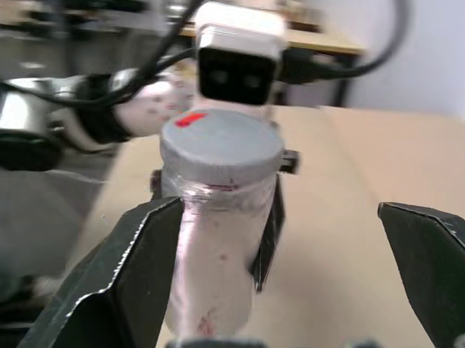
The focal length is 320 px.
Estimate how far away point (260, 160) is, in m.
0.12
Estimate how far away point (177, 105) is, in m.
0.26
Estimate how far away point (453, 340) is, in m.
0.07
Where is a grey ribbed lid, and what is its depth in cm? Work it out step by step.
Pixel: (210, 146)
Edge pixels: (162, 142), (281, 153)
Apparent size = √((281 − 162)² + (153 − 142)²) = 120 px
True size ≈ 4.7 cm
Depth = focal length × true size / apparent size = 320 × 4.7 / 120 = 12.5 cm
